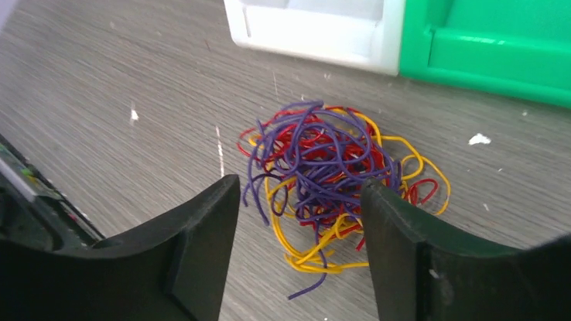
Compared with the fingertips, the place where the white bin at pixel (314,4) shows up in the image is higher.
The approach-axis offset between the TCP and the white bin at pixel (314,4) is 16 centimetres.
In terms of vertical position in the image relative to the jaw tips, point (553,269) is further down.
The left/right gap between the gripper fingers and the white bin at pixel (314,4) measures 1 centimetre right.
